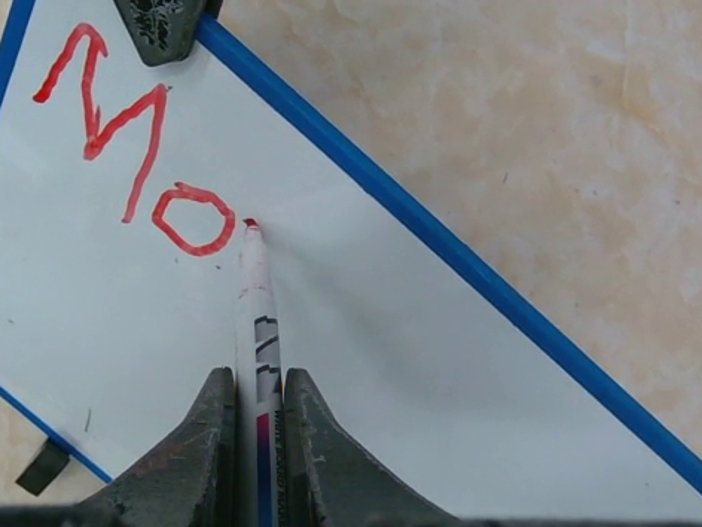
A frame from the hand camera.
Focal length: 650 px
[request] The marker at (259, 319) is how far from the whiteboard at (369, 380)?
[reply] Around 6.4 centimetres
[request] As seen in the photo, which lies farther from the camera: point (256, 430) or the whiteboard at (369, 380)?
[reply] The whiteboard at (369, 380)
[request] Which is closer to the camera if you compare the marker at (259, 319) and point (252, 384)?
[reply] Point (252, 384)
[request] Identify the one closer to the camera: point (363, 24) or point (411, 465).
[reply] Point (411, 465)
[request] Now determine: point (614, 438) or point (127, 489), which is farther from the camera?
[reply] Point (614, 438)
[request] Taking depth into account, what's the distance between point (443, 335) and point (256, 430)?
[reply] Around 8.2 centimetres
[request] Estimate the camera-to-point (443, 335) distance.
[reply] Around 18.0 centimetres
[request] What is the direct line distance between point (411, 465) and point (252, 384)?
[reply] Around 10.3 centimetres
